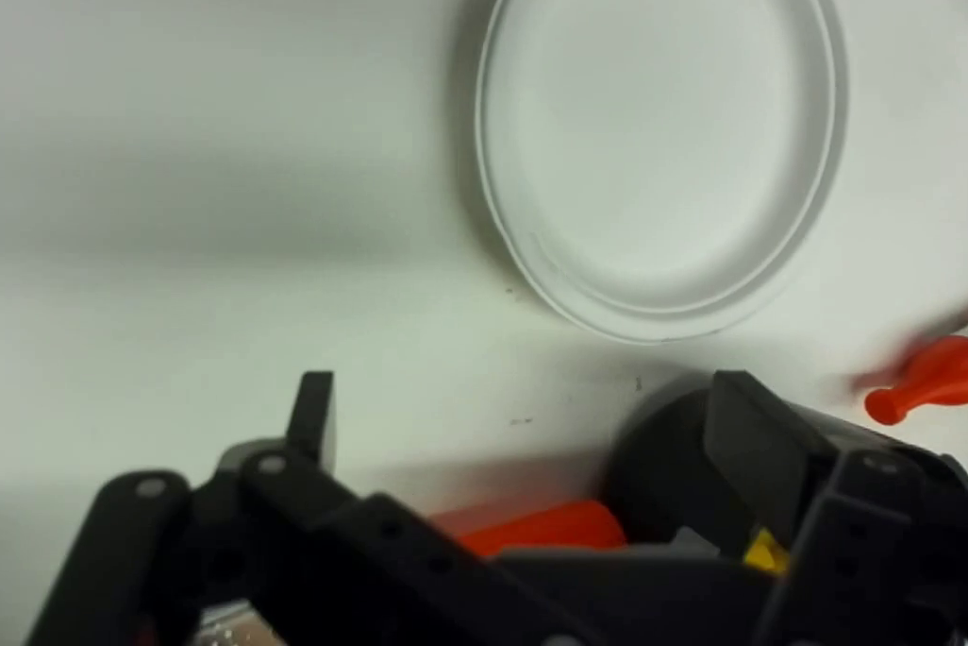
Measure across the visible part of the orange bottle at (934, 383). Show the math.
Actual size ≈ 2.7 cm
Opposite edges: (919, 351), (944, 404)
Size in the image = √((944 - 919)² + (404 - 351)²) = 59 px
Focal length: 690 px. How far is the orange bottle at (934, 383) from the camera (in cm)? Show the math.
Distance from the camera = focal length · actual size / size in the image = 690 · 2.7 / 59 = 31.6 cm
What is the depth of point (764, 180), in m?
0.301
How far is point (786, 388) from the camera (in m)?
0.330
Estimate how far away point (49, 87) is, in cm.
20.7
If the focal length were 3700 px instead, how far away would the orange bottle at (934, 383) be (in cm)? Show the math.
Distance from the camera = focal length · actual size / size in the image = 3700 · 2.7 / 59 = 169.3 cm
